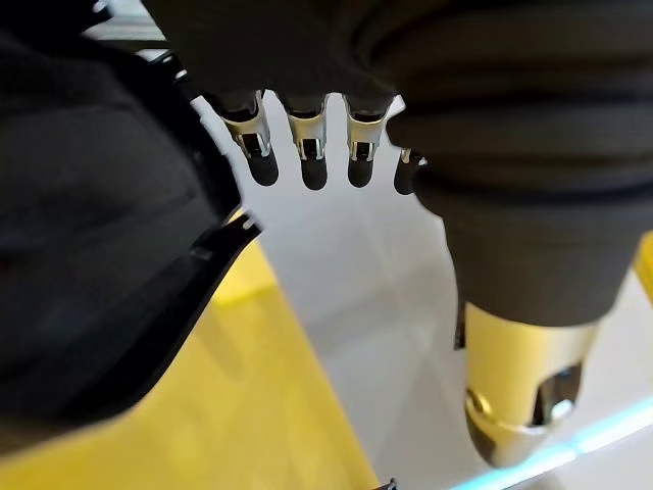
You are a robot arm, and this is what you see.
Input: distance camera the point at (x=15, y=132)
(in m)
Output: 0.113 meters
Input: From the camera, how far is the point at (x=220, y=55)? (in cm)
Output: 8.2 centimeters
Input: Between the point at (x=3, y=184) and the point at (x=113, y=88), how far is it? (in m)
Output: 0.070 meters
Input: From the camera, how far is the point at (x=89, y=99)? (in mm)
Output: 139 millimeters
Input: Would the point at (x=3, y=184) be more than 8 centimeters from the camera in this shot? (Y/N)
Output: Y
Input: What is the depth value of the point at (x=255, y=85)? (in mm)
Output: 93 millimeters
